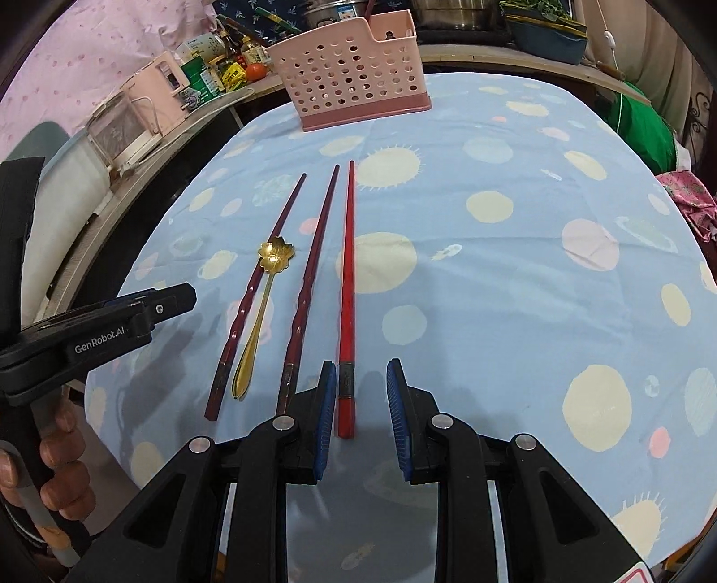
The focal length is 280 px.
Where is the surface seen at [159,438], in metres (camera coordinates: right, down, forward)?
(-0.151, 0.103, 0.149)

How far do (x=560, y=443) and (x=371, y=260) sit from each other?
154mm

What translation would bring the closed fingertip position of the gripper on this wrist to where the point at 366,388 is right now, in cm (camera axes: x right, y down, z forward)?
(0.2, 0.8, 0.7)

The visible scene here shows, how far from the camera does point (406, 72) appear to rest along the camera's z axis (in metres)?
0.247

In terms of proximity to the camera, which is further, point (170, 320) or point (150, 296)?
point (170, 320)

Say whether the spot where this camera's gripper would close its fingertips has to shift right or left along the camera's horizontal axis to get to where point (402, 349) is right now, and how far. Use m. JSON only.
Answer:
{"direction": "right", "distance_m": 0.021}

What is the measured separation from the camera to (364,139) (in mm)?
272

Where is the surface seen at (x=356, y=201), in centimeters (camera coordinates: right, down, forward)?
(-0.4, -8.1, 21.5)

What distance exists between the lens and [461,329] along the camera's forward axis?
139mm

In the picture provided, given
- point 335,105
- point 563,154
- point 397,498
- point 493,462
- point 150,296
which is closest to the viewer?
point 493,462

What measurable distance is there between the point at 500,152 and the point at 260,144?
0.346 meters

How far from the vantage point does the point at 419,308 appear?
0.152 metres

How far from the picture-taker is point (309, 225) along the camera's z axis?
0.215m

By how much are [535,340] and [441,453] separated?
0.296 feet

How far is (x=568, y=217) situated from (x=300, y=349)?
20.3 centimetres

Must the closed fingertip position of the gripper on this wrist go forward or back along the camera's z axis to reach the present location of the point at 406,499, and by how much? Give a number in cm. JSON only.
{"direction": "back", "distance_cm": 2.7}

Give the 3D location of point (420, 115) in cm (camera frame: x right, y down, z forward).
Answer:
(7.2, -22.4, 27.6)

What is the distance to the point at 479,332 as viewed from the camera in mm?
134

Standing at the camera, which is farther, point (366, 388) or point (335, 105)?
point (335, 105)

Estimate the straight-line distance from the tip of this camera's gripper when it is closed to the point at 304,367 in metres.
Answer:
0.039

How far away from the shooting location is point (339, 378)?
0.140 metres

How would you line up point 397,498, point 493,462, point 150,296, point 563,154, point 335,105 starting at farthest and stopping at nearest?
point 335,105 → point 563,154 → point 150,296 → point 397,498 → point 493,462

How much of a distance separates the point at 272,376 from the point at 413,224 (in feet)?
0.442

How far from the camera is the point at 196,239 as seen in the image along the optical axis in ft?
0.862

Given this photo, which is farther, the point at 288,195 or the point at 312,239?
the point at 288,195

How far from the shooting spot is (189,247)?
26.0 cm

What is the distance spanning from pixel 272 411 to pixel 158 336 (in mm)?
151
